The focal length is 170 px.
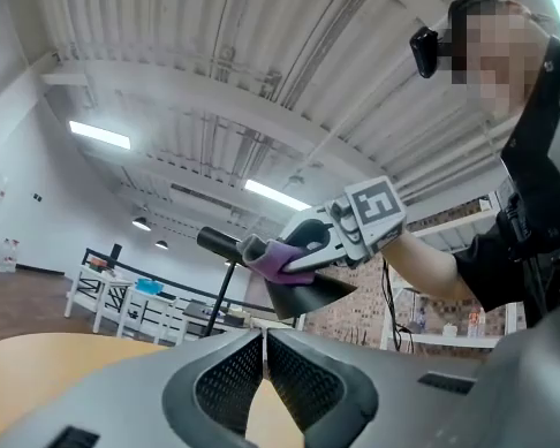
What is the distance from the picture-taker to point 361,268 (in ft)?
8.06

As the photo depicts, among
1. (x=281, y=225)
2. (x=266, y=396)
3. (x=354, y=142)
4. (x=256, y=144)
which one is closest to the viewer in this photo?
(x=266, y=396)

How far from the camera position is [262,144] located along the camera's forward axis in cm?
224.0

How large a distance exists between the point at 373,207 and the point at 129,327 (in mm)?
3426

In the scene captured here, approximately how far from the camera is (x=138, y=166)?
102.80 inches

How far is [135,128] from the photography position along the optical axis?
2.10 metres

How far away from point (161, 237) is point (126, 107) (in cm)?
381.1

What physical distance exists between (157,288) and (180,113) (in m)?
2.32

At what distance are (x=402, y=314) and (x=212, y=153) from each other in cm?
333.9

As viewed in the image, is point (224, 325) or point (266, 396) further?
point (224, 325)

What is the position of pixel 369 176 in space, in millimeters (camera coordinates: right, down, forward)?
(1035, -555, 1903)

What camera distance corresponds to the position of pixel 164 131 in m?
2.18

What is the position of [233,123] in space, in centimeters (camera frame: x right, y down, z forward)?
(-56.4, -126.9, 199.3)

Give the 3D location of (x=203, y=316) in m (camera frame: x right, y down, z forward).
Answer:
(-0.849, 1.029, 1.676)

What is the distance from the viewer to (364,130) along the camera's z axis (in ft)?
5.78

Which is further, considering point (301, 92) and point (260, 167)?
point (260, 167)

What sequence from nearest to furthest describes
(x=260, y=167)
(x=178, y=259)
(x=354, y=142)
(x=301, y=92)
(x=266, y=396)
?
(x=266, y=396) → (x=301, y=92) → (x=354, y=142) → (x=260, y=167) → (x=178, y=259)

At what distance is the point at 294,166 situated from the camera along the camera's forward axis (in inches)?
97.98

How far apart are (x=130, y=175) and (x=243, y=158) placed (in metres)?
3.18

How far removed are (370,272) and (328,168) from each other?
1.57 meters

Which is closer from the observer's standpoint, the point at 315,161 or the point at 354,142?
the point at 354,142

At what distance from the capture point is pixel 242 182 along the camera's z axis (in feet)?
10.05

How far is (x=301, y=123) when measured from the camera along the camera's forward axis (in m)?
1.73
